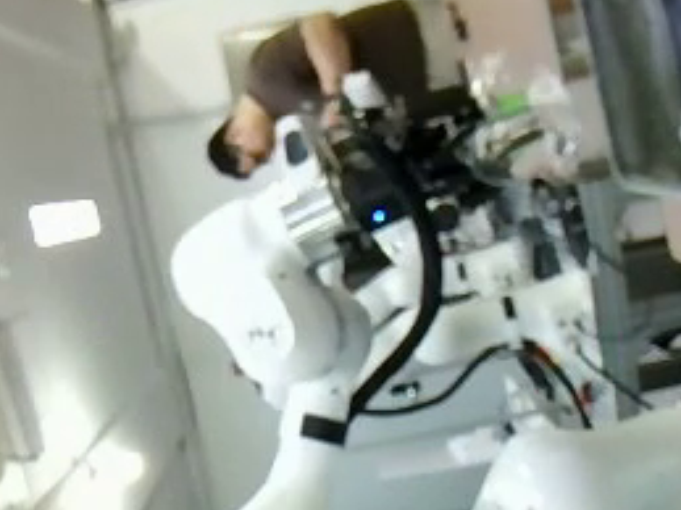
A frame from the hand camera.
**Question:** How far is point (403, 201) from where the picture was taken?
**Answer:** Approximately 0.79 m.

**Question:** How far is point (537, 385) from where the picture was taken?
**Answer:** Approximately 2.34 m.

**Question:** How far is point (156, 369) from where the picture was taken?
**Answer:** Approximately 5.31 m.

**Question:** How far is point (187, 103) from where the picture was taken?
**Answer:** Approximately 5.61 m.

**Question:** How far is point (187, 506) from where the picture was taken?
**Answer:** Approximately 5.25 m.

